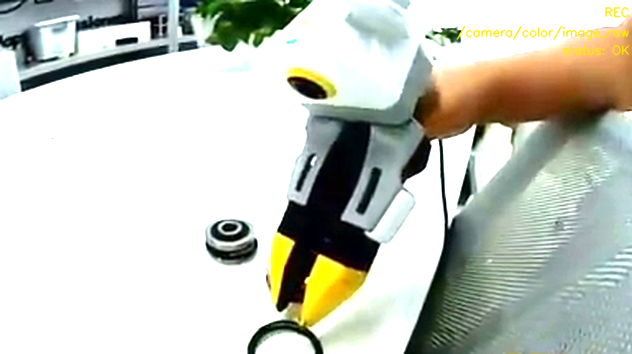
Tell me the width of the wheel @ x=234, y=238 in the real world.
1.6 inches
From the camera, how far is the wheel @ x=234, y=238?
10.5 inches
